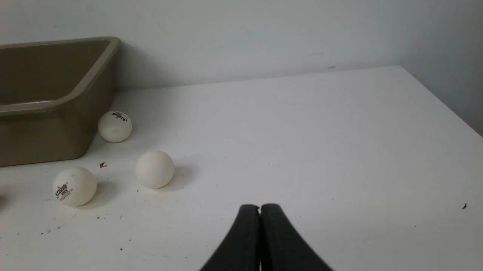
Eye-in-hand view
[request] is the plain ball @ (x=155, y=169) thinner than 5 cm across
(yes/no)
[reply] Yes.
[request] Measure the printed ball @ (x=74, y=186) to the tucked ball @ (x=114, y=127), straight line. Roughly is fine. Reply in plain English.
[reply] Approximately 11 cm.
